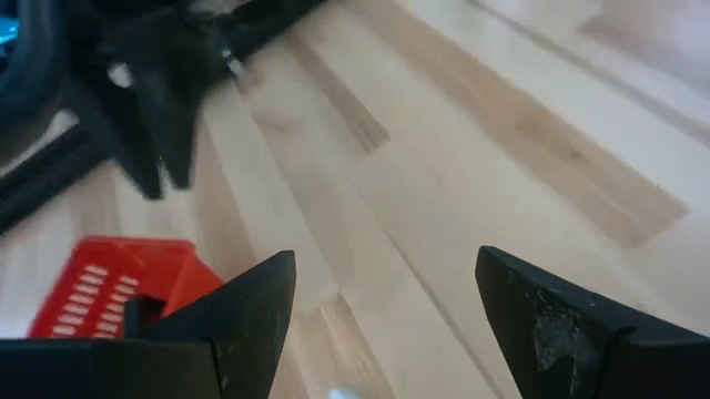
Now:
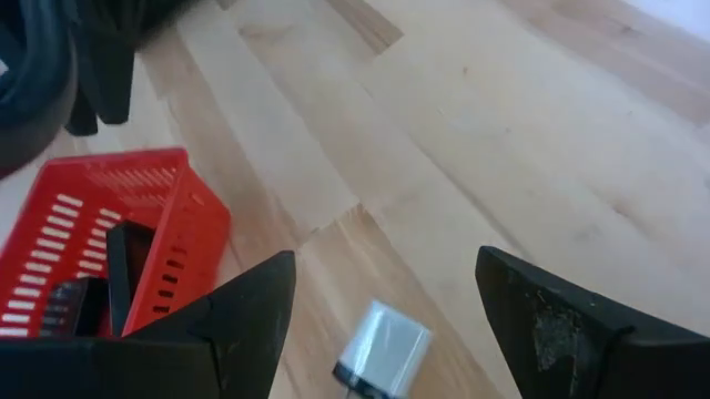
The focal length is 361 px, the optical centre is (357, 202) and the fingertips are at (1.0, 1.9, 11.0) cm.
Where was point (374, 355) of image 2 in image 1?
out of view
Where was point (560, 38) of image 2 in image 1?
[520, 156]
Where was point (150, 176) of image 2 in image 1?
[163, 260]
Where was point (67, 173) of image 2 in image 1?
[98, 249]
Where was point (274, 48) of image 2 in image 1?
[283, 137]
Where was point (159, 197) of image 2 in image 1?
[169, 278]
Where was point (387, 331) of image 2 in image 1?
out of view
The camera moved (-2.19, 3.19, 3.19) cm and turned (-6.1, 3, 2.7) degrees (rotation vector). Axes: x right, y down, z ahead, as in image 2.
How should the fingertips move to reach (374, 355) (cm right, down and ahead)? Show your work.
Same point in image 1: out of view, so can't triangulate
Estimated depth ~ 13.6 cm
Right of the camera = (x - centre x) * depth / focal length = (374 - 357) * 13.6 / 361 = 0.6 cm
Down from the camera = (y - centre y) * depth / focal length = (355 - 202) * 13.6 / 361 = 5.8 cm
From the fingertips = (right, down, depth) - fingertips = (0.6, 5.8, 13.6) - (1.0, 1.9, 11.0) = (-0.4, 3.9, 2.6) cm
Would closing now pinch that exact spot? no
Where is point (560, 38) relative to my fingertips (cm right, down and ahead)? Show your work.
Same point in image 1: (520, 156)
Lens distortion: small
With the camera's turn undone = (520, 156) rotated by (6.1, -3, -2.7) degrees = (498, 110)
Shift in y = 110 - 38 = 72 px
Pixels from centre = 110 - 202 = -92 px
Depth = (focal length * move down - pixels from centre * move ahead) / shift = (361 * 3.19 - (-92) * 3.19) / 72 = (1151.59 - (-293.48)) / 72 = 1445.07 / 72 = 20.1 cm
Right of the camera ~ 11.5 cm
Down from the camera ~ -9.3 cm
From the fingertips = (right, down, depth) - fingertips = (11.5, -9.3, 20.1) - (1.0, 1.9, 11.0) = (10.5, -11.2, 9.1) cm
Would closing now pinch that exact spot? no
